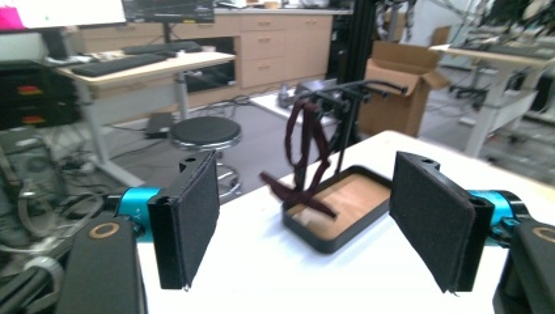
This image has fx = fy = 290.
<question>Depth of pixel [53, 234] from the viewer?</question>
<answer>I'd estimate 121.9cm.</answer>
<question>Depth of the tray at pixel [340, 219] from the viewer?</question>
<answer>I'd estimate 42.7cm.</answer>
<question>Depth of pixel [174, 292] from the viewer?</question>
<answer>I'd estimate 32.4cm.</answer>
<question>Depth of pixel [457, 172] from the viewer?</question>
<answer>I'd estimate 57.7cm.</answer>
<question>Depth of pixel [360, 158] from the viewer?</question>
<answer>I'd estimate 61.7cm.</answer>
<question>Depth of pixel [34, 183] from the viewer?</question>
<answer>I'd estimate 125.0cm.</answer>
